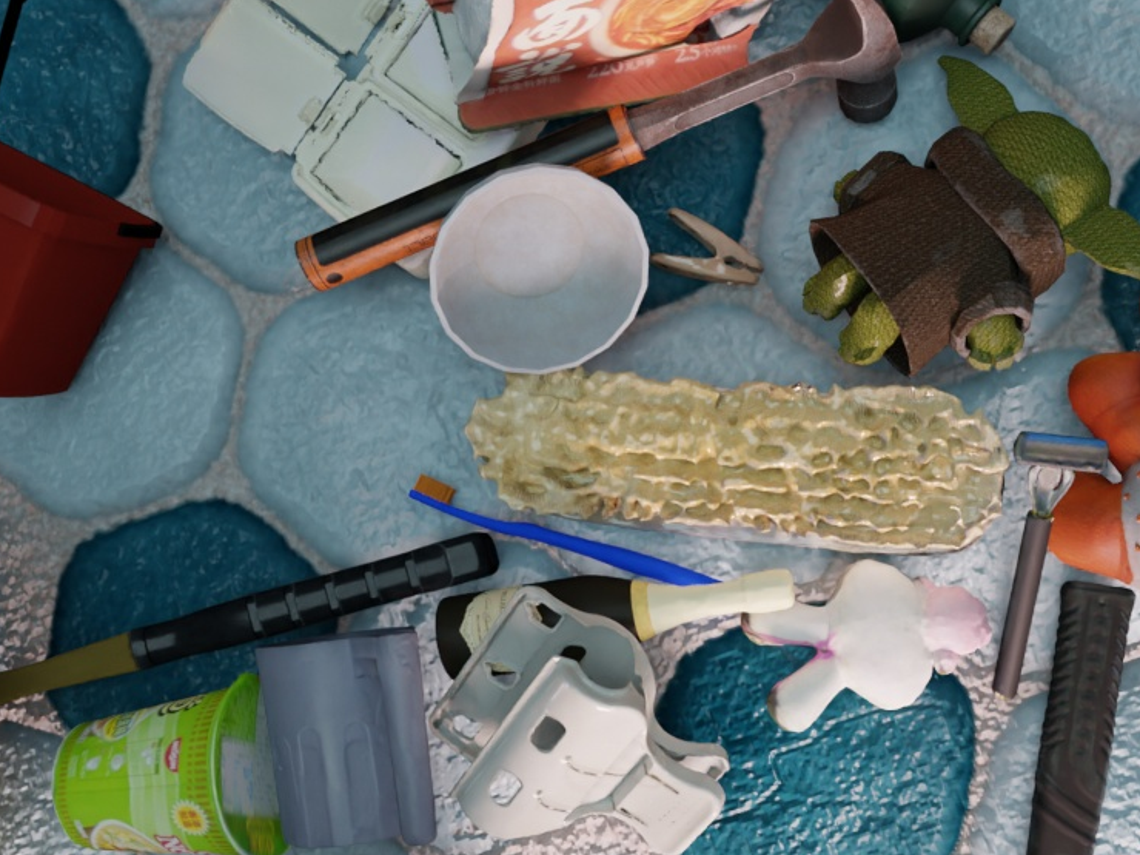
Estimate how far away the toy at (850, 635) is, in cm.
72.0
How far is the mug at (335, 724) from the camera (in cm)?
72.4
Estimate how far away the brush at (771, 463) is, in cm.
72.2
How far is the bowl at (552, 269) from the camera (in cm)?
69.0
